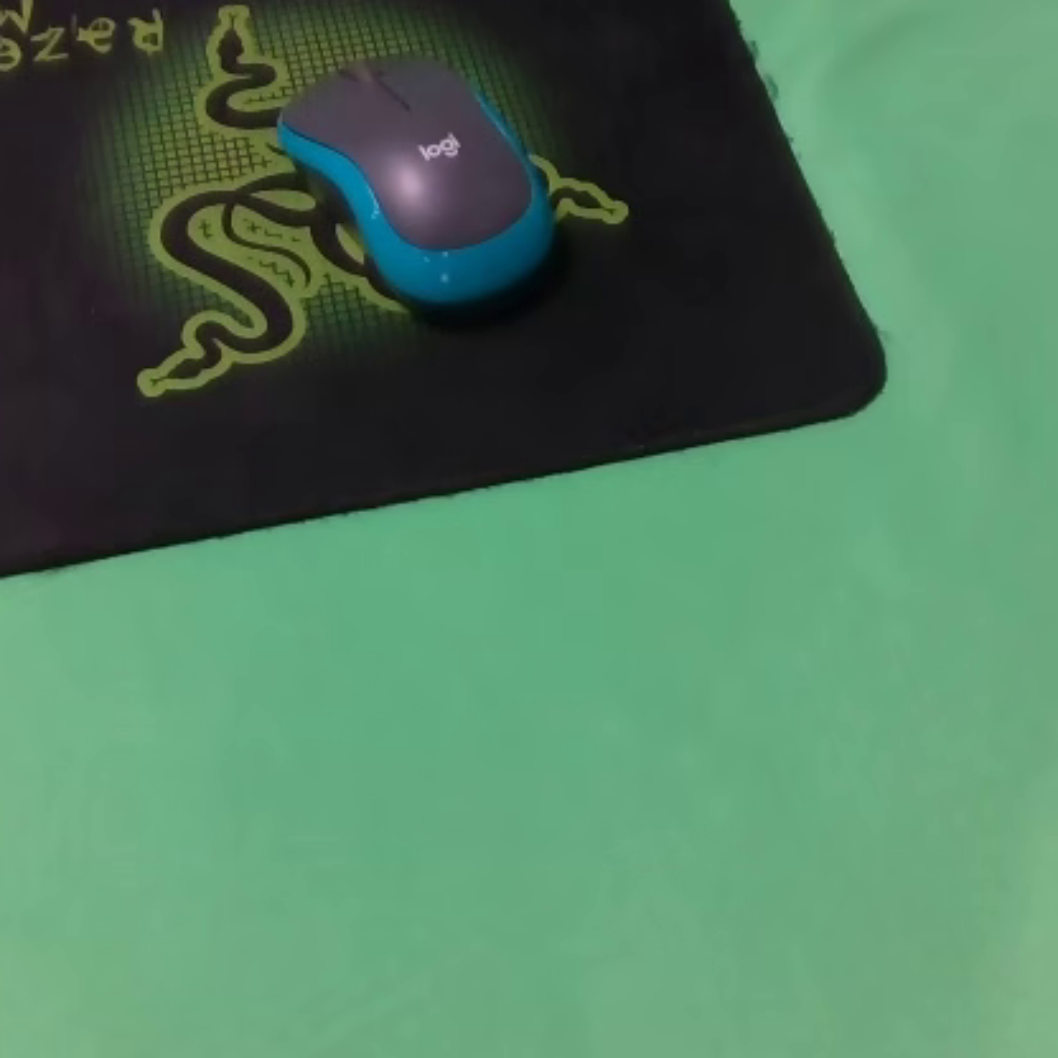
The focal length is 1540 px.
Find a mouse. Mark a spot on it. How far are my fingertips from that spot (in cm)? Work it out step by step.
Where the fingertips would meet: pixel (497, 832), depth ≈ 12.4 cm
Mouse: pixel (443, 192), depth ≈ 41.6 cm
Forward = object depth - fingertip depth = 41.6 - 12.4 = 29.2 cm
Right of the fingertips ≈ -0.6 cm
Down from the fingertips ≈ -10.1 cm
Distance = √(forward² + right² + down²) = √(29.2² + (-0.6)² + (-10.1)²) = 30.9 cm
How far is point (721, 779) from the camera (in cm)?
36.5
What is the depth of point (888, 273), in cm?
44.7
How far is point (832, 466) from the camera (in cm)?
41.2
